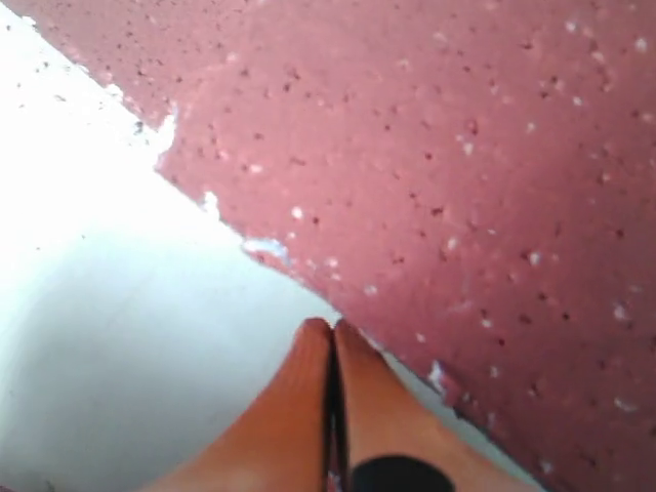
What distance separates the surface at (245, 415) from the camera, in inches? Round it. about 3 inches
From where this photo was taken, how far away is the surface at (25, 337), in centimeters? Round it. about 21 centimeters
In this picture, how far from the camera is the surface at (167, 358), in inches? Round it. about 8 inches
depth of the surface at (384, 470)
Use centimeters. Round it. about 6 centimeters
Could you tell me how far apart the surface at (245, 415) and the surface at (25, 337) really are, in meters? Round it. about 0.18 meters
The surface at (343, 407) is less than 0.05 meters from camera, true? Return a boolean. false
